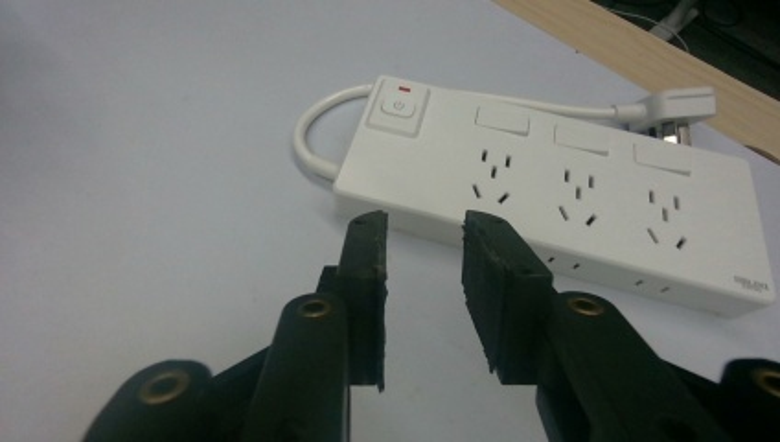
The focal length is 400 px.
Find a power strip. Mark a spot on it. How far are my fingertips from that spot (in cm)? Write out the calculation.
Where the fingertips would meet: at (420, 244), depth ~ 11.2 cm
Power strip: at (630, 207), depth ~ 20.2 cm
Ahead = object depth - fingertip depth = 20.2 - 11.2 = 9.0 cm
Right of the fingertips ~ 11.4 cm
Down from the fingertips ~ -1.3 cm
Distance = sqrt(ahead**2 + right**2 + down**2) = sqrt(9.0**2 + 11.4**2 + (-1.3)**2) = 14.6 cm
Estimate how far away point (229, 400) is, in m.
0.06
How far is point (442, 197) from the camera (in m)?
0.20
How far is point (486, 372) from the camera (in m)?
0.19
